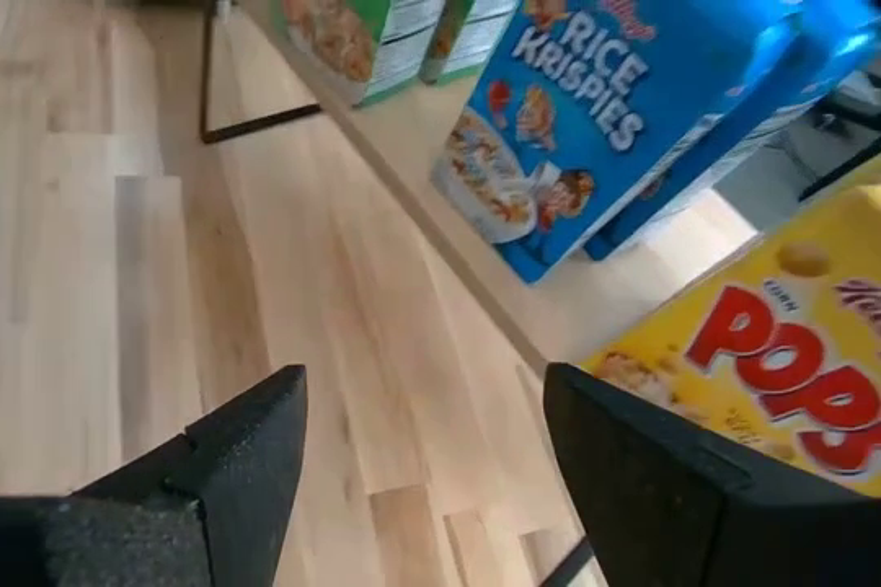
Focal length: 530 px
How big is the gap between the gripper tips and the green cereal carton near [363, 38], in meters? 0.192 m.
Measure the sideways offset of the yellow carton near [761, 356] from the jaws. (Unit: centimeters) Right by 10.0 cm.
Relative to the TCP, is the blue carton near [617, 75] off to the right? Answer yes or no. Yes.
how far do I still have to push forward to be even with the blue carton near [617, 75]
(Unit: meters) 0.091 m.
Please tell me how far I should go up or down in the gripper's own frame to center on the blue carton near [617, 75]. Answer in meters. Up by 0.062 m.
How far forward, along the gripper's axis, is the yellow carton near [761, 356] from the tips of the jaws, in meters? 0.042 m.
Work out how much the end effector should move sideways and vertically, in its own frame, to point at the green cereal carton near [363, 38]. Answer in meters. Left by 0.020 m, then up by 0.081 m.
